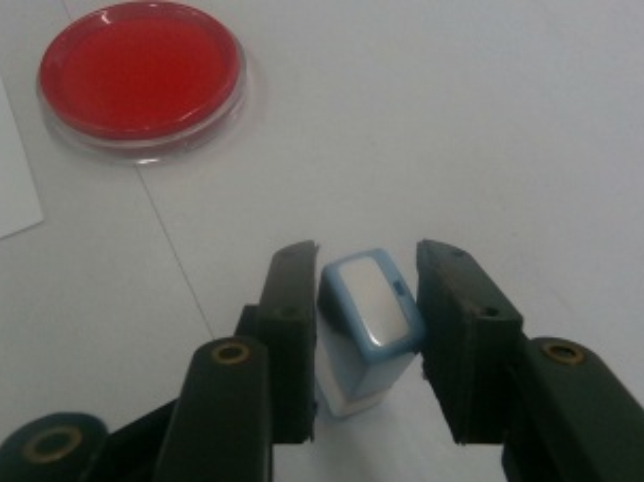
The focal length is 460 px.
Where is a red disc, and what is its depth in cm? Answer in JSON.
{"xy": [141, 64], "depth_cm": 18.3}
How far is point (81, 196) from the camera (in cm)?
16.8
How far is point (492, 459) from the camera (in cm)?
13.3
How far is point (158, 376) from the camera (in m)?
0.139
